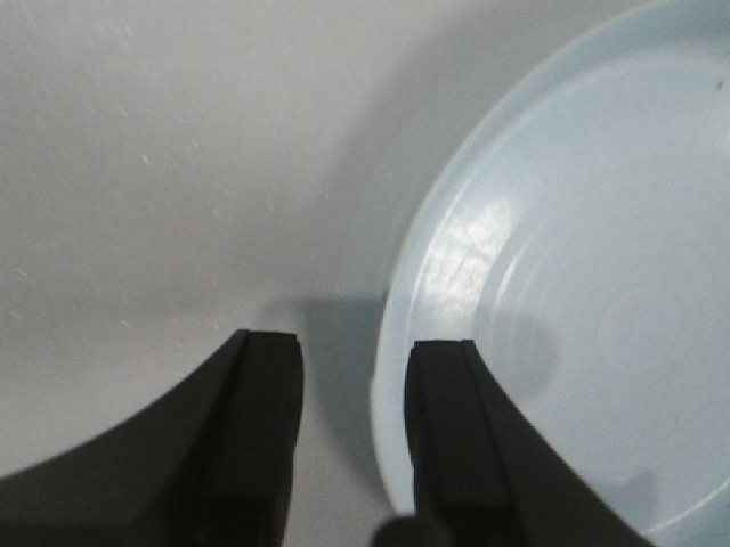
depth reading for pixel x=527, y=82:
14 cm
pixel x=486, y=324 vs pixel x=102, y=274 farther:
pixel x=486, y=324
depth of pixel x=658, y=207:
16 cm
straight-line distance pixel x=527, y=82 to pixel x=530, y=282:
5 cm
